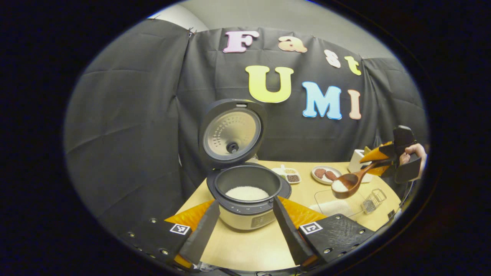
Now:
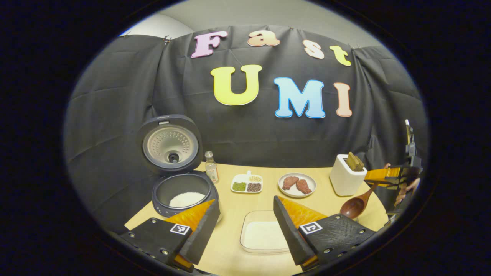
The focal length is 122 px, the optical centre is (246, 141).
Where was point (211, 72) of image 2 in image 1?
[246, 69]
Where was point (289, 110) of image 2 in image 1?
[314, 111]
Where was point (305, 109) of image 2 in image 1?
[327, 111]
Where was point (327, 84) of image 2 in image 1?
[343, 90]
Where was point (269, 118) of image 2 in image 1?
[297, 117]
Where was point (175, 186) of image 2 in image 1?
[227, 179]
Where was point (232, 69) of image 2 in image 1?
[267, 68]
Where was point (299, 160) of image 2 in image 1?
[319, 156]
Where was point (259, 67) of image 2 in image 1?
[291, 70]
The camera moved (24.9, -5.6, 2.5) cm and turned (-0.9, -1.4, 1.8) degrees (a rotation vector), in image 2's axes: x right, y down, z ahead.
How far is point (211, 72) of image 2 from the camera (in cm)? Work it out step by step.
Same point in image 1: (246, 69)
Lens distortion: too large to triangulate
Estimated depth: about 74.3 cm
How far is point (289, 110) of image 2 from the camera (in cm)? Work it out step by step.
Same point in image 1: (314, 111)
Lens distortion: too large to triangulate
Estimated depth: about 78.5 cm
